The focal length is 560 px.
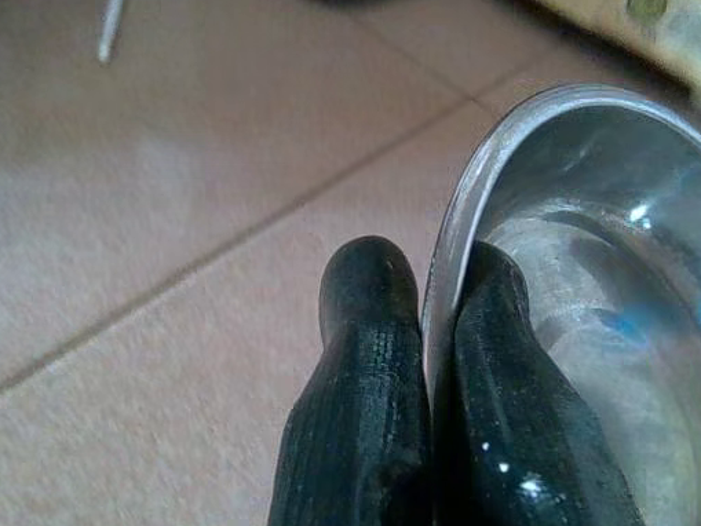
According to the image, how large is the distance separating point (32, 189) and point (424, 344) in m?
0.143

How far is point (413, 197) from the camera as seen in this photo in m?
0.202

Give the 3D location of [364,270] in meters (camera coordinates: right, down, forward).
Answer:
(0.002, 0.001, 0.086)

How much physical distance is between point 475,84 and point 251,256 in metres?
0.150

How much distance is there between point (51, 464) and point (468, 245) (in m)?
0.106

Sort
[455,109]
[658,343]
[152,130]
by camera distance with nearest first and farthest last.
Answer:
[658,343], [152,130], [455,109]

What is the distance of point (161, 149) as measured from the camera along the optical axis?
189 mm

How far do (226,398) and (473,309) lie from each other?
9.0 cm

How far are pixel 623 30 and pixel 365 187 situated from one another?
18.8 cm

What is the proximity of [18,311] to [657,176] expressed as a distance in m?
0.177

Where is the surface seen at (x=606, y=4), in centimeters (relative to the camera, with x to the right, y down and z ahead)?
(13.5, -13.6, 28.0)

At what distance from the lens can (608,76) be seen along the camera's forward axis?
0.292 m

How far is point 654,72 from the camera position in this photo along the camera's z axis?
0.999 feet

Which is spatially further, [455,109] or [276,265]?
[455,109]

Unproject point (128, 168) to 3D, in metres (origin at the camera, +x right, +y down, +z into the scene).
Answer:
(-0.071, -0.030, 0.181)

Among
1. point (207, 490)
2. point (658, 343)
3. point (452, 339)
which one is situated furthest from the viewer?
point (658, 343)

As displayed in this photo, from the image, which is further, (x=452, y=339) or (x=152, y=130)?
(x=152, y=130)

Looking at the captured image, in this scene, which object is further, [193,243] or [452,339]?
[193,243]

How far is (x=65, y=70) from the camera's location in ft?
0.650

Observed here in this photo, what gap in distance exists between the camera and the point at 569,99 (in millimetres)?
111

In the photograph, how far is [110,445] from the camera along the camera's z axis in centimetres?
13.2

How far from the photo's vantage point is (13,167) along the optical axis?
171mm

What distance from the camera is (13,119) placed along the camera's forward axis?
181mm
